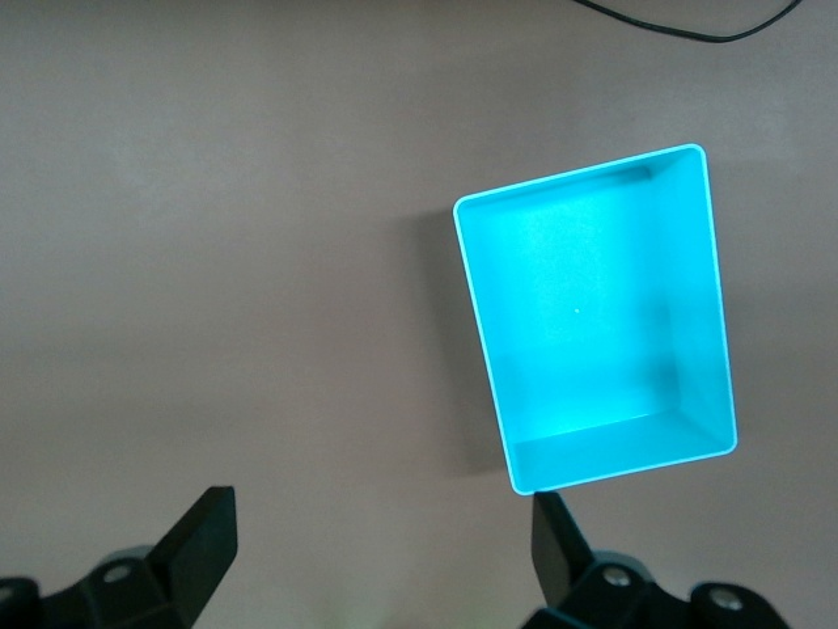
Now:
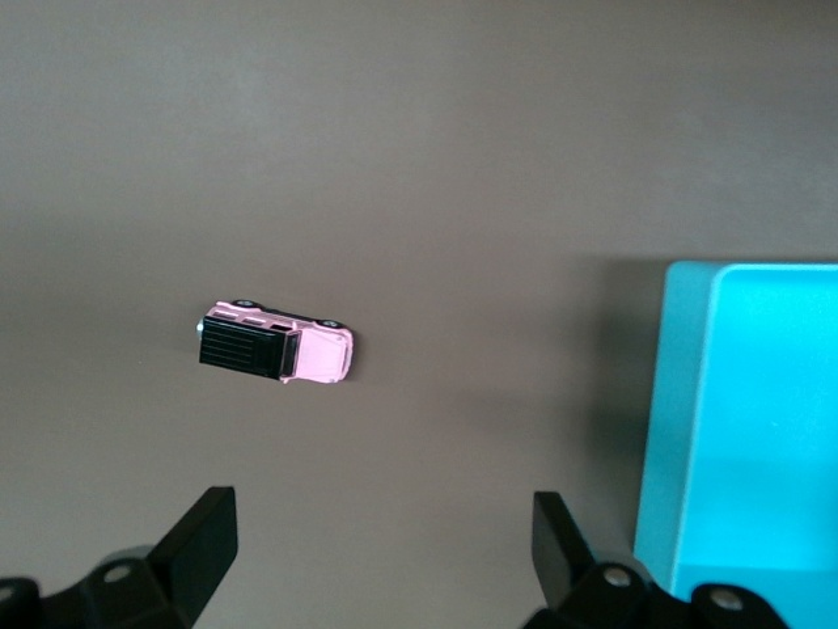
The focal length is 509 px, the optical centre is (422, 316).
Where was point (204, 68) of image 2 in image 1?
[93, 153]
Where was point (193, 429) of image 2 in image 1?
[152, 421]
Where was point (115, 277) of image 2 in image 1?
[67, 319]
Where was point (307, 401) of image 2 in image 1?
[229, 379]
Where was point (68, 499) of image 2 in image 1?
[73, 501]
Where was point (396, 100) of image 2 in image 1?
[232, 142]
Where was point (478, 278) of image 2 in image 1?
[326, 255]
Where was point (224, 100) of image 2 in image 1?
[113, 172]
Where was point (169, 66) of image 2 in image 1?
[68, 157]
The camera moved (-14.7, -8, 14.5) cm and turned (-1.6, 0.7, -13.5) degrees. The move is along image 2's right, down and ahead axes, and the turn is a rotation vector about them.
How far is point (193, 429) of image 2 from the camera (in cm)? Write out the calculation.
Match in image 1: (152, 421)
Lens distortion: small
Corrected for the turn = (152, 421) rotated by (1.6, -0.7, 13.5) degrees = (130, 340)
Parallax in y = 340 - 429 = -89 px
Pixels from centre = 340 - 316 = 24 px
Depth = (focal length * move down - pixels from centre * move ahead) / parallax = (509 * (-8) - 24 * 14.5) / (-89) = (-4072 - 348) / (-89) = -4420 / (-89) = 49.7 cm
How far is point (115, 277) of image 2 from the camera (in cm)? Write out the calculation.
Match in image 1: (67, 319)
Lens distortion: small
Corrected for the turn = (67, 319) rotated by (1.6, -0.7, 13.5) degrees = (68, 220)
Parallax in y = 220 - 277 = -57 px
Pixels from centre = 220 - 316 = -96 px
Depth = (focal length * move down - pixels from centre * move ahead) / parallax = (509 * (-8) - (-96) * 14.5) / (-57) = (-4072 - (-1392)) / (-57) = -2680 / (-57) = 47.0 cm
